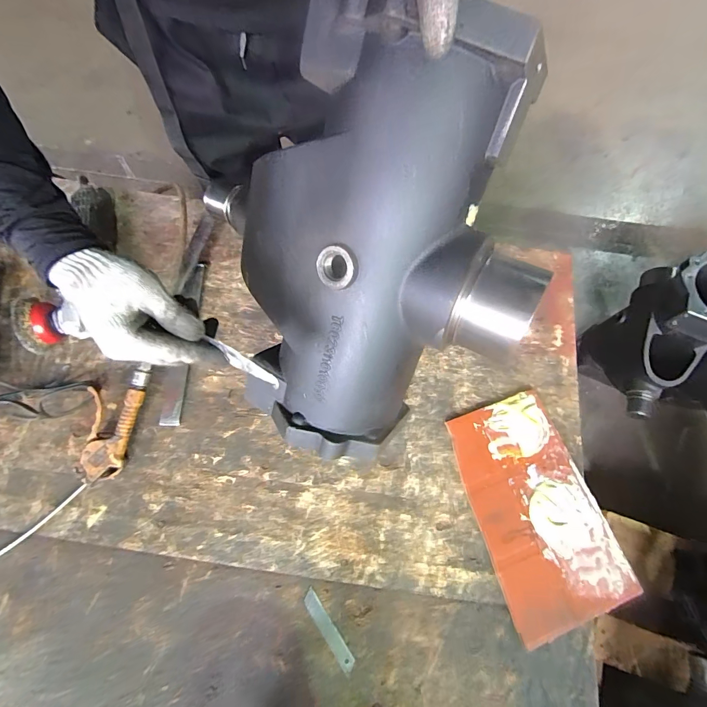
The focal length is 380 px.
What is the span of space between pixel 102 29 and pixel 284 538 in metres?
0.67

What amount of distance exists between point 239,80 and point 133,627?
707mm

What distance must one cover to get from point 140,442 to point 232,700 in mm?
343

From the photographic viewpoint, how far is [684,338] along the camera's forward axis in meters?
0.85

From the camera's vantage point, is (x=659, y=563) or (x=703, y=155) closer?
(x=659, y=563)

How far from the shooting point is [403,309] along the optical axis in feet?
1.18

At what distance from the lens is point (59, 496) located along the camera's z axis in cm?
52.5

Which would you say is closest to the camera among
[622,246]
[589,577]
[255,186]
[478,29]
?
[478,29]

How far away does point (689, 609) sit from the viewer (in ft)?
2.55

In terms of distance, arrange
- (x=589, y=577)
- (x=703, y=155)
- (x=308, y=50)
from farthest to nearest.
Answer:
(x=703, y=155) > (x=589, y=577) > (x=308, y=50)

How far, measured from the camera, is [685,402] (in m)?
1.10

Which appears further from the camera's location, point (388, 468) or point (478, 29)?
point (388, 468)

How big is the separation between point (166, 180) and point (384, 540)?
136.0cm

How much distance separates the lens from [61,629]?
47.1 cm

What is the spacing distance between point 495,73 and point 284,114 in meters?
0.34

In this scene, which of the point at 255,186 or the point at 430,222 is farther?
the point at 255,186

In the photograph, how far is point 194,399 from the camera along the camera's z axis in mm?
567

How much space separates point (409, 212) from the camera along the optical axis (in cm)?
32.3

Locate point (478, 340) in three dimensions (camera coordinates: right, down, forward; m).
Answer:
(0.117, -0.012, 0.353)

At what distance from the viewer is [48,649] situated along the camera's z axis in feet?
1.53

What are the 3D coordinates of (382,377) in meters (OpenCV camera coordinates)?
(0.031, 0.026, 0.399)

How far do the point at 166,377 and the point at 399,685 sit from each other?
1.691 feet

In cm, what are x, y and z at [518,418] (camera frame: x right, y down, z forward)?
(24.9, 9.8, 56.8)
